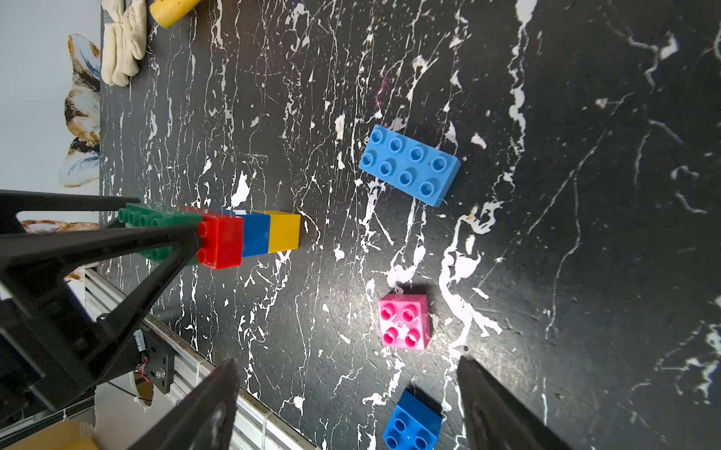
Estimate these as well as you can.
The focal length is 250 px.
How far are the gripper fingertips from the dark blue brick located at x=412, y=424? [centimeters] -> 12.1
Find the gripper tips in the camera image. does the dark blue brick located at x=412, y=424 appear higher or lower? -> lower
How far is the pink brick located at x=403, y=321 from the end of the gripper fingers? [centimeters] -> 8.9
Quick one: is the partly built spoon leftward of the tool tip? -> yes
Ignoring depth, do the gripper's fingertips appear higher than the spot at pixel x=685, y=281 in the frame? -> no
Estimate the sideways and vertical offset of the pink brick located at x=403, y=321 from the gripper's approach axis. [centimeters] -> 3.6 right, then 4.6 down
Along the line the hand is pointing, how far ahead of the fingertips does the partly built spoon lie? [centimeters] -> 10.8
